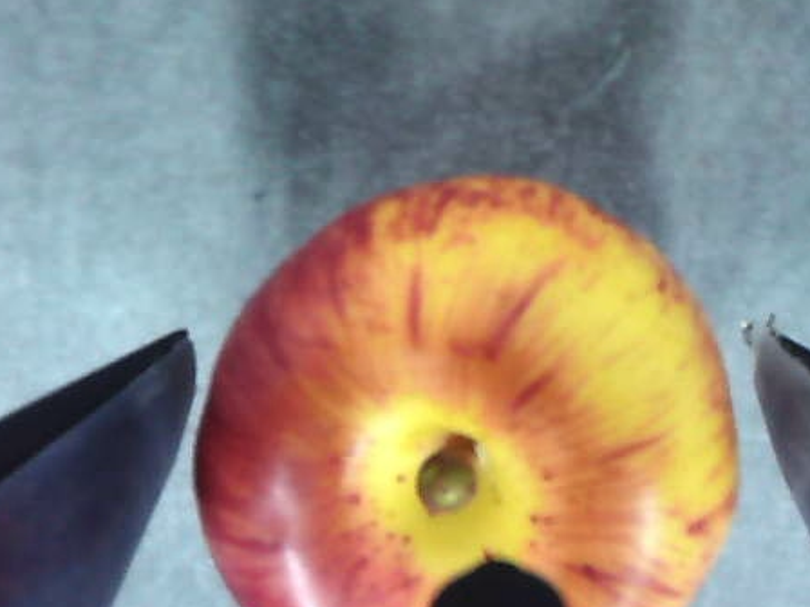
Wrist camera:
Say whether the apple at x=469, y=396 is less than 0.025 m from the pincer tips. nope
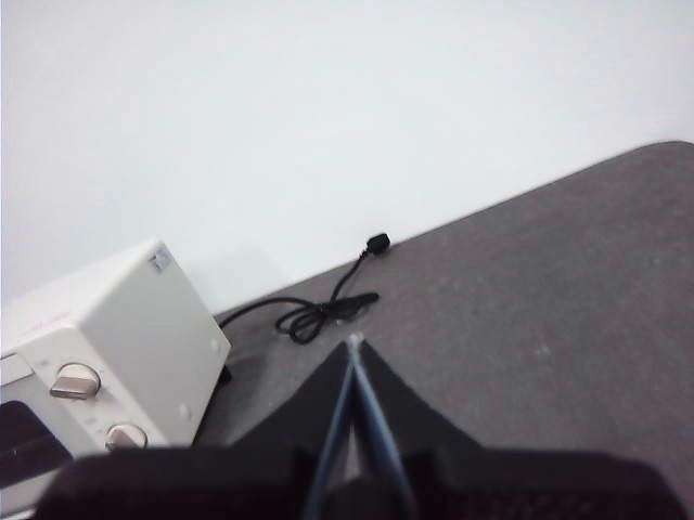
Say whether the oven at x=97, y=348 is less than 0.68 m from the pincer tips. yep
